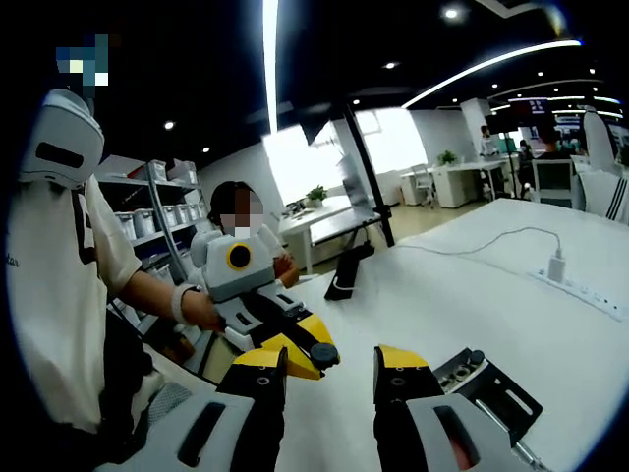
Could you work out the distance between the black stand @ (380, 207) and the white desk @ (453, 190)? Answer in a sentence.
A string stretched from the black stand @ (380, 207) to the white desk @ (453, 190) would measure 3327 mm.
